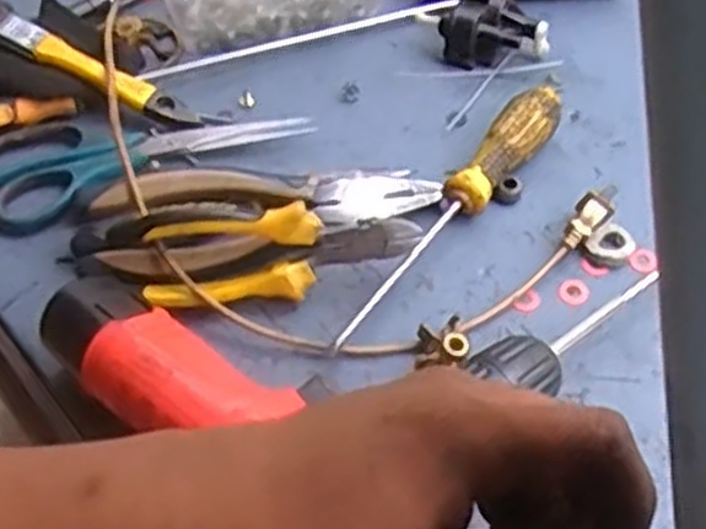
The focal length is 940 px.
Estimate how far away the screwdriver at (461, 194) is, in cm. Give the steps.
Opposite edges: (561, 105), (331, 344)
Physical span across the view ≈ 18.3 cm
Apparent span = sqrt((561 - 331)^2 + (344 - 105)^2) = 332 px
Depth = focal length * physical span / apparent span = 940 * 18.3 / 332 = 51.8 cm
